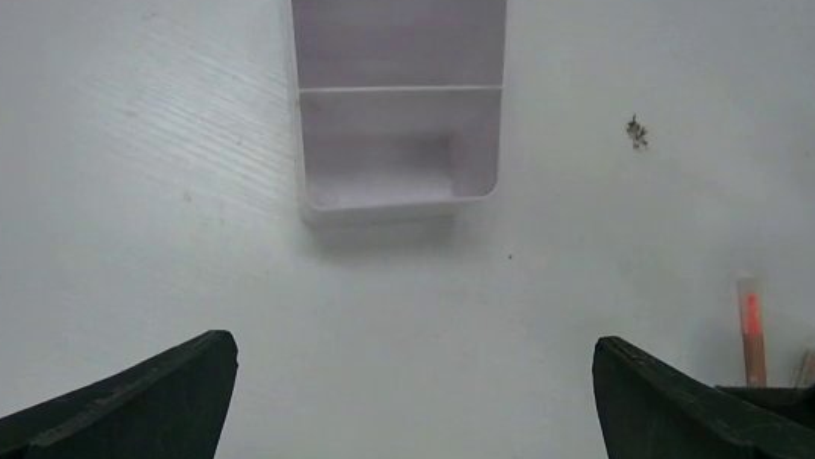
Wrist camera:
### fingertips to the organizer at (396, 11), forward component along the gripper's pointing direction only?
Estimated 200 mm.

### Tell me the sideways distance I'd have to cover to line up with the organizer.
Probably 13 mm to the left.

